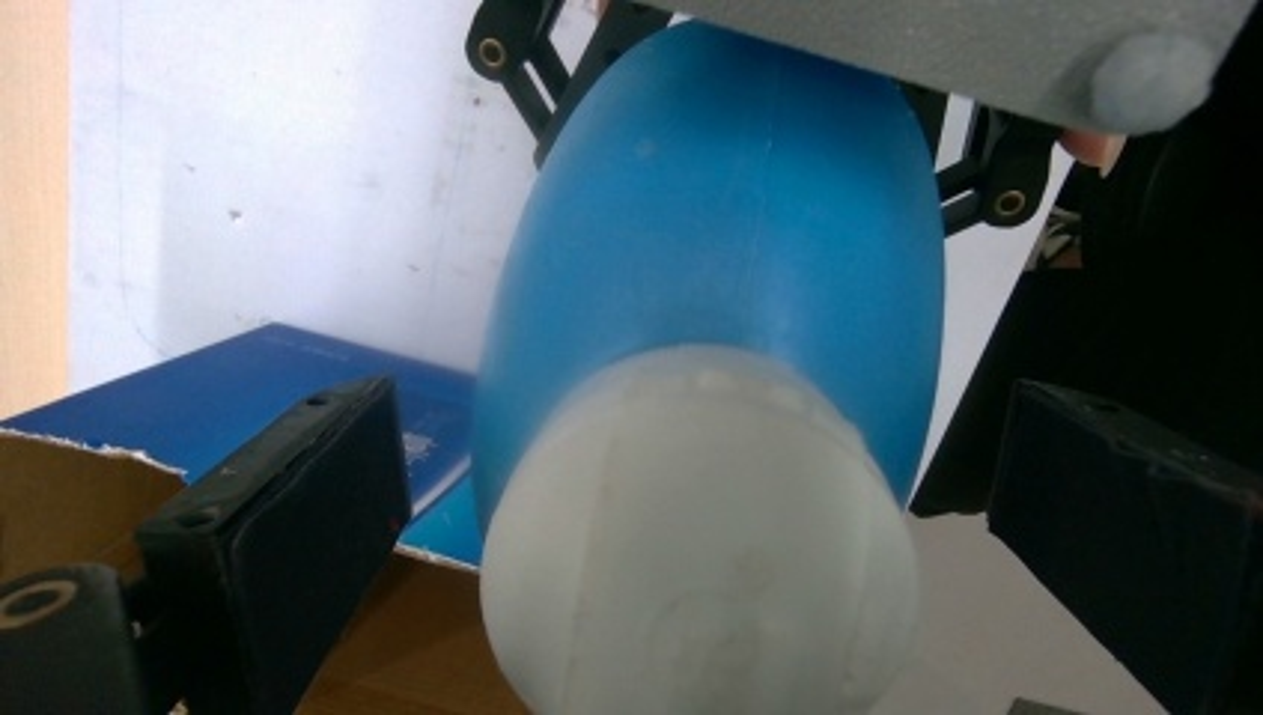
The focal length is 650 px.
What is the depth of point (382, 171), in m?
0.341
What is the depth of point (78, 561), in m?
0.279
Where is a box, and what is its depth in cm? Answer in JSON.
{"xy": [132, 448], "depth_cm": 22.6}
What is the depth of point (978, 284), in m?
0.337
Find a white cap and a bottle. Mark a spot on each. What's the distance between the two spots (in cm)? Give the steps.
White cap: pixel (698, 561), depth ≈ 5.9 cm
Bottle: pixel (707, 376), depth ≈ 6.5 cm
Gap across the image ≈ 1.7 cm
Depth gap = 6.5 - 5.9 = 0.6 cm
Total distance = √(gap across the image² + depth gap²) = √(1.7² + 0.6²) = 1.8 cm
